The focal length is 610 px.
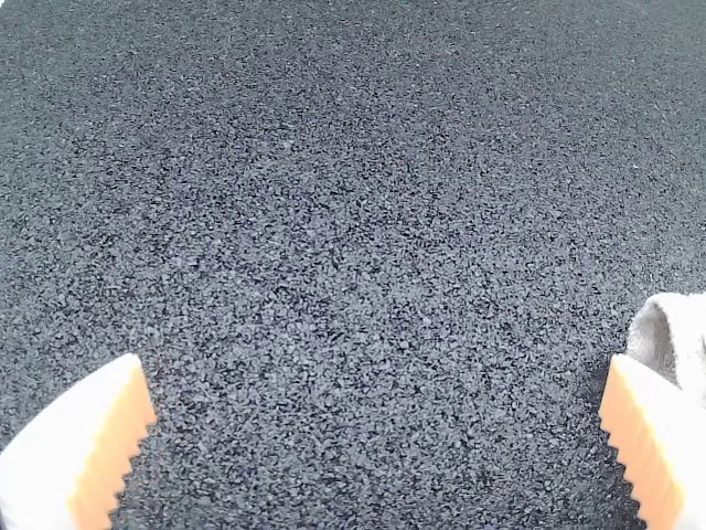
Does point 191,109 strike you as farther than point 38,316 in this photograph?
Yes

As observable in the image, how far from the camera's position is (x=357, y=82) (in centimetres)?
23.5

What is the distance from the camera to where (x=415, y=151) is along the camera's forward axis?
0.219m

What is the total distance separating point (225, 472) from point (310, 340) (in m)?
0.046

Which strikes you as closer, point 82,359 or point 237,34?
point 82,359

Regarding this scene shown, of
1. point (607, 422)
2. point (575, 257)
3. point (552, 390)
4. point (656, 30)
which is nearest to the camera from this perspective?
point (607, 422)

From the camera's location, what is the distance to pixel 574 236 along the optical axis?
0.212m

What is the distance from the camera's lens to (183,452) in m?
0.149

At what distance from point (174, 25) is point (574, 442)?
0.235 meters

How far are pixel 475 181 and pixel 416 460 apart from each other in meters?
0.105

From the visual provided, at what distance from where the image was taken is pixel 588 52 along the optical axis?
0.927ft

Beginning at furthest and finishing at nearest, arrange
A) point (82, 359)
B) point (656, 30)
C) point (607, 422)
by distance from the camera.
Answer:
1. point (656, 30)
2. point (82, 359)
3. point (607, 422)

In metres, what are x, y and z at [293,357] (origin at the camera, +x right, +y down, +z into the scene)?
(-0.026, 0.023, 0.170)

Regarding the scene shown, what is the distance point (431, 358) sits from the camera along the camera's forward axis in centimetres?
17.7

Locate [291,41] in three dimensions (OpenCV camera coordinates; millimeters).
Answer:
(-40, -101, 244)

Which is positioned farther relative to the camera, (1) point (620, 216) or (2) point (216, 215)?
(1) point (620, 216)

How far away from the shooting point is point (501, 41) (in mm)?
270

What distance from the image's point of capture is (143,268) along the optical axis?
17.6 centimetres

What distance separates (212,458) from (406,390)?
0.058 metres

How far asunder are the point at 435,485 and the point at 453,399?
0.088 ft

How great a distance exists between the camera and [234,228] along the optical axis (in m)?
0.189

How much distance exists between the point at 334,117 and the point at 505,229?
76 mm

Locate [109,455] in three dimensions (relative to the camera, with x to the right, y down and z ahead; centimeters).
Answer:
(-4.6, 3.0, 8.8)
